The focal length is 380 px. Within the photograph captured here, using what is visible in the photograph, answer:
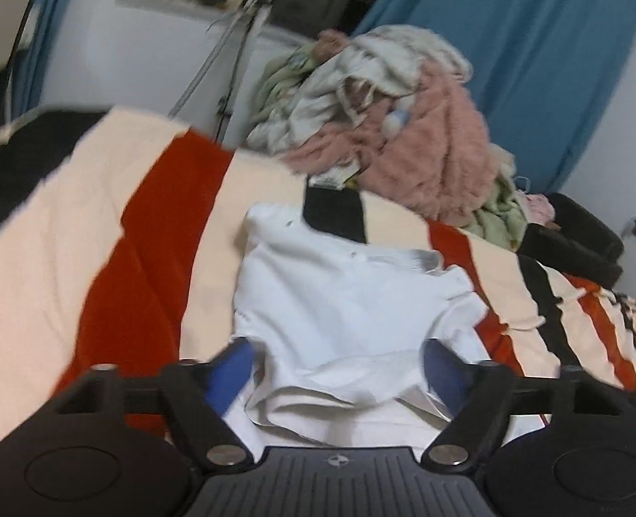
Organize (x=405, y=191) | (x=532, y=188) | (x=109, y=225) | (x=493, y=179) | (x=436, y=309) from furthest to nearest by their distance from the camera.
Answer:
1. (x=532, y=188)
2. (x=493, y=179)
3. (x=405, y=191)
4. (x=436, y=309)
5. (x=109, y=225)

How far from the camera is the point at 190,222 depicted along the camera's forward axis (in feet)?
1.108

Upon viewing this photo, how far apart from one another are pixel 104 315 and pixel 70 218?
0.107 metres

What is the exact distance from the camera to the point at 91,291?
223 mm

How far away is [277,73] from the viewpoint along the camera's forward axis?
1.209 m

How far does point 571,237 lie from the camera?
1530mm

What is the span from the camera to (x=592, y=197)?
159.8 centimetres

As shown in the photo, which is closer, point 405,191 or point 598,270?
point 405,191

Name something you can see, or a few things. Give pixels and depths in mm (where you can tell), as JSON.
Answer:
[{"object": "striped blanket", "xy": [143, 256], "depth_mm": 275}, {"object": "white shirt", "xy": [349, 301]}]

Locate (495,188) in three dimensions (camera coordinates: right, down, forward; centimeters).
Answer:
(64.1, -25.2, 125.0)

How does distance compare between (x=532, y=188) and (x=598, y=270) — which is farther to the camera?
(x=532, y=188)

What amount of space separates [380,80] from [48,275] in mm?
1033

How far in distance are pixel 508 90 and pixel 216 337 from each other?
1.750 m

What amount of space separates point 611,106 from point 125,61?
95.79 inches

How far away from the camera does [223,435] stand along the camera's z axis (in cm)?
6.8

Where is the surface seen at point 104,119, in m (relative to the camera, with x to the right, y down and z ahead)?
(-0.280, -0.178, 0.411)

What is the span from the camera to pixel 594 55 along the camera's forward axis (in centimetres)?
136.5

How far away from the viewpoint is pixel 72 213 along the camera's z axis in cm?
26.7
